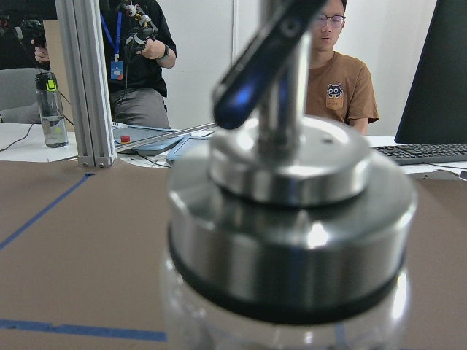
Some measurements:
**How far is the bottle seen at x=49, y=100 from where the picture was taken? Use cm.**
106.7 cm or so.

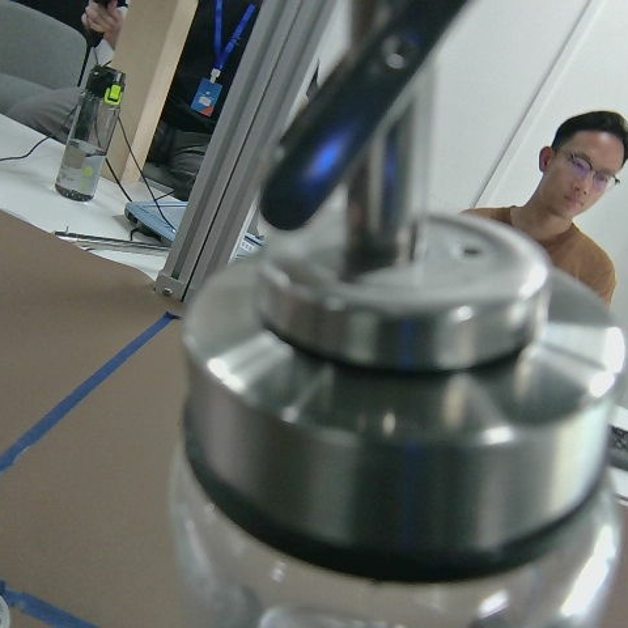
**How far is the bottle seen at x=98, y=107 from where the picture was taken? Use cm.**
103.8 cm or so.

